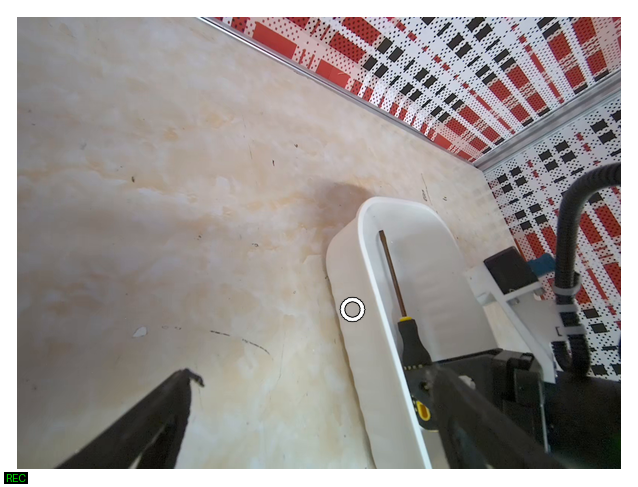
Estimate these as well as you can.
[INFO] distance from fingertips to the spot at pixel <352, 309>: 140mm.
